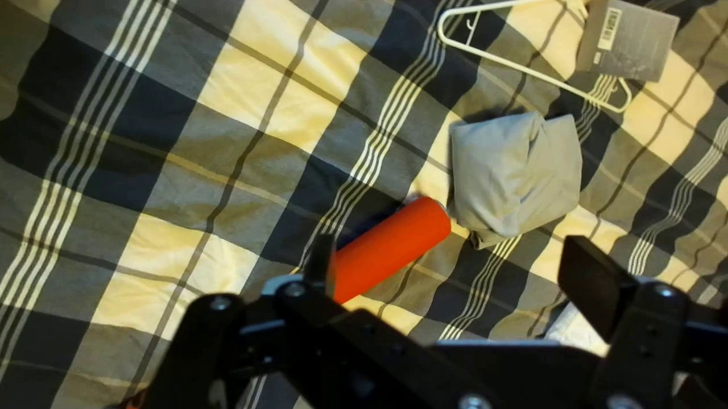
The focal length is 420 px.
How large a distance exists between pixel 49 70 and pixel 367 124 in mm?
357

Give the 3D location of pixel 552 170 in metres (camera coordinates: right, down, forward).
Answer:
(0.285, -0.055, 0.640)

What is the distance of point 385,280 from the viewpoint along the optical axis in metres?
0.650

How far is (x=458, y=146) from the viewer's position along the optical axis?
24.24 inches

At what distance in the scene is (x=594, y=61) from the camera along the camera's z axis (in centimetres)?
64.9

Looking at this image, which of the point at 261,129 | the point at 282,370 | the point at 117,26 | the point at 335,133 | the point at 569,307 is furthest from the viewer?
the point at 569,307

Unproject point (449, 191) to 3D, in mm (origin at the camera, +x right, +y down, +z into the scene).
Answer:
(129, -24, 650)

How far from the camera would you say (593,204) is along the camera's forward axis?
77.5 centimetres

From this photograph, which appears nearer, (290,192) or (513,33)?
(290,192)

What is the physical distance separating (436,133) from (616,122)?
0.351 m

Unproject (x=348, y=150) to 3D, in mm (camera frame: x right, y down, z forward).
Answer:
(-25, -77, 574)

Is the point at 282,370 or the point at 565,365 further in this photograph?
the point at 282,370

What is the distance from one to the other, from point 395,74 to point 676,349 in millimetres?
518

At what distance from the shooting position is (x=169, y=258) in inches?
20.66

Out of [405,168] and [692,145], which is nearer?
[405,168]

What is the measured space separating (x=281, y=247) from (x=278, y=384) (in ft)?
0.706

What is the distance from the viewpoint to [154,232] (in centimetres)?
50.8

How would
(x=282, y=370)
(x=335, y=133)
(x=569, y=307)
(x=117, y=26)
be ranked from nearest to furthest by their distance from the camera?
(x=282, y=370), (x=117, y=26), (x=335, y=133), (x=569, y=307)

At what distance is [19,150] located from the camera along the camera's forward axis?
437mm

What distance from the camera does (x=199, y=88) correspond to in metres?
0.477

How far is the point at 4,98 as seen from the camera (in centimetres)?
41.9

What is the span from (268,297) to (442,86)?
52.9cm

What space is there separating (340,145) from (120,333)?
373mm
